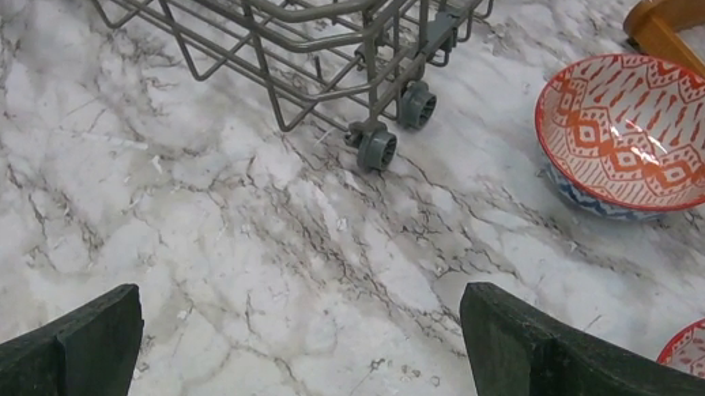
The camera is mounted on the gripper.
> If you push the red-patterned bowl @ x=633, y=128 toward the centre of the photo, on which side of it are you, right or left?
right
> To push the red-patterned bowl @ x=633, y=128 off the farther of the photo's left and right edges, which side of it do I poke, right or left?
right
